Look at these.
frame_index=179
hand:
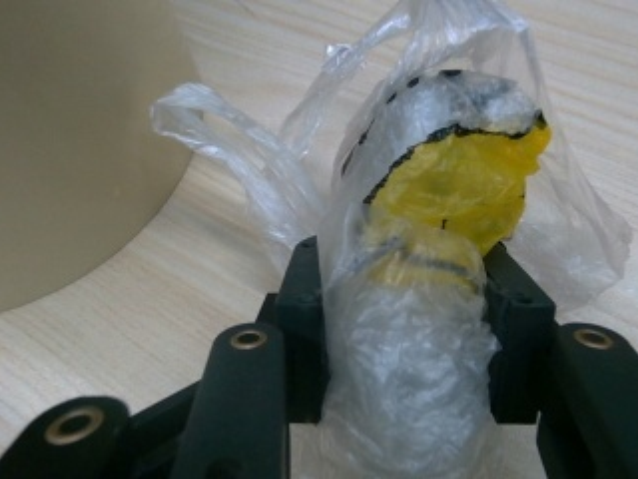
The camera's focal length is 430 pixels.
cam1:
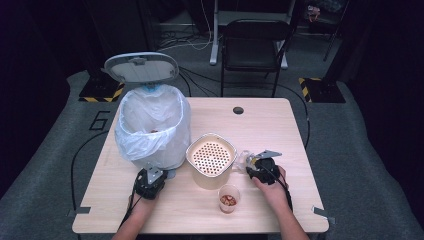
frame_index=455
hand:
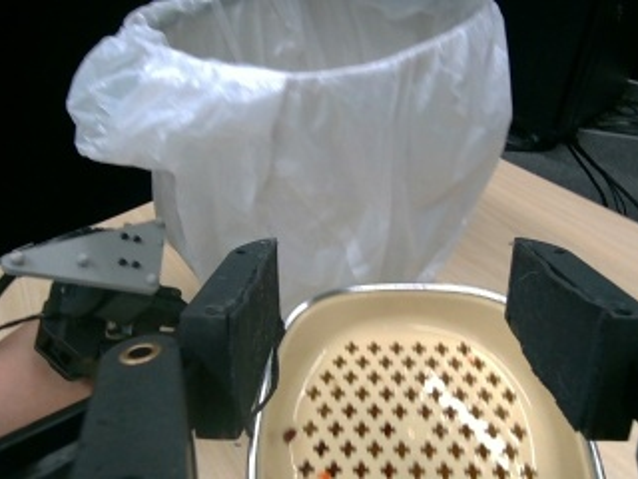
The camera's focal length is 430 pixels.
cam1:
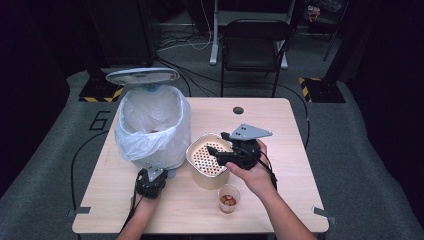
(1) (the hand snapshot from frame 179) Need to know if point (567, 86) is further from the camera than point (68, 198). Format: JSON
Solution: {"result": true}
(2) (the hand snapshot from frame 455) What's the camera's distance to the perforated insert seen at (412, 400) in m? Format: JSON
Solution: {"result_m": 0.220}
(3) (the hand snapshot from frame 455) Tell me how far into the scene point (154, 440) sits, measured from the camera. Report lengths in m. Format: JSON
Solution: {"result_m": 0.052}
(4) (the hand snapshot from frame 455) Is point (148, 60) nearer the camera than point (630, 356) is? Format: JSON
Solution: {"result": false}
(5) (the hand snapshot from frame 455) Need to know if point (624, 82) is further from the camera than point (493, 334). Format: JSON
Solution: {"result": true}
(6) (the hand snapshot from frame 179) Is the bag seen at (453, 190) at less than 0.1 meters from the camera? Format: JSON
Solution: {"result": true}
